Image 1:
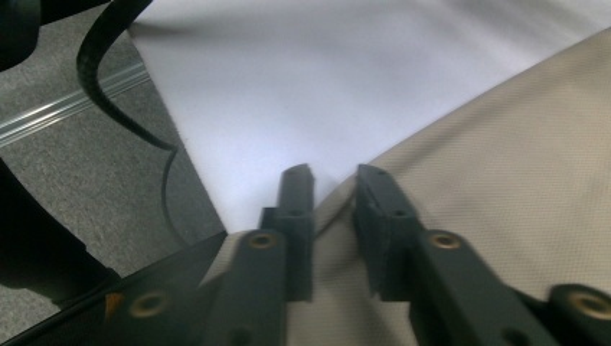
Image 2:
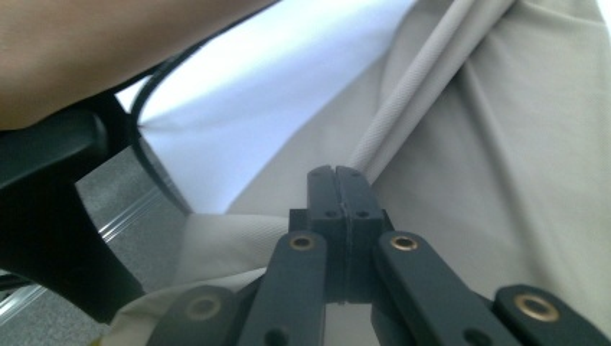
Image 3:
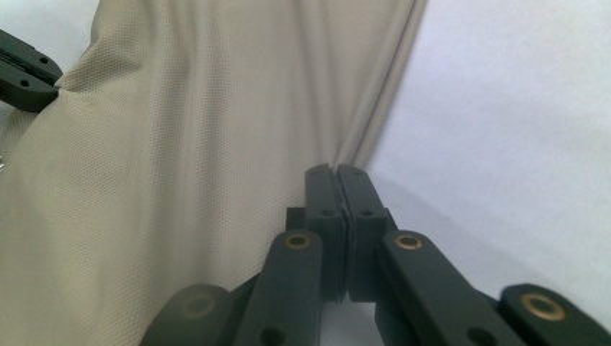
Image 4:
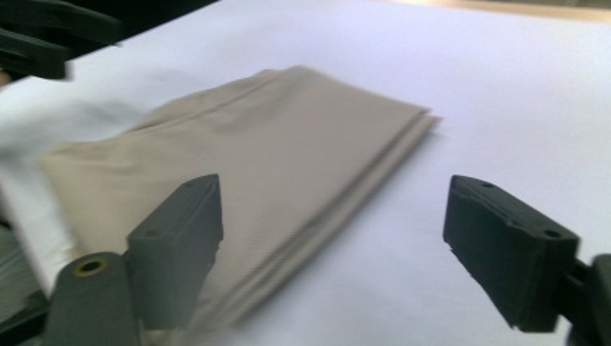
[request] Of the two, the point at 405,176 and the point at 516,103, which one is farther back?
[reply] point at 516,103
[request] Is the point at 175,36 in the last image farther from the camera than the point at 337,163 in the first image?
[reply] yes
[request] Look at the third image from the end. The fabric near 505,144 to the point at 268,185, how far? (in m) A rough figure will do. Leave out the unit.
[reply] 0.17
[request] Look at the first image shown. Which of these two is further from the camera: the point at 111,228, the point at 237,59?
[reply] point at 111,228
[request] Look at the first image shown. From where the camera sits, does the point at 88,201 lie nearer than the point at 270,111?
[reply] no
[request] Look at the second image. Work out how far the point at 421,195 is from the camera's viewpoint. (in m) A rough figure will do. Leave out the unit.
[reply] 0.20
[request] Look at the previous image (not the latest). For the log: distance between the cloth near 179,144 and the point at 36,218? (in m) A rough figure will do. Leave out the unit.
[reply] 0.06
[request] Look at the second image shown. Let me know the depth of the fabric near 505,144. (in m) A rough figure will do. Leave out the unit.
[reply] 0.21
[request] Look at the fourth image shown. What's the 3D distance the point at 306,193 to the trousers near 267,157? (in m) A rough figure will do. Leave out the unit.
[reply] 0.05
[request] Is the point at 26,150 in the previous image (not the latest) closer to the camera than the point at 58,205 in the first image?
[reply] yes
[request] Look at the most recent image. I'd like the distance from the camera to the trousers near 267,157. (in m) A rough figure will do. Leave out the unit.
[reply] 0.23
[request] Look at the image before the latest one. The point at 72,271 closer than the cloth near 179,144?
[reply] yes
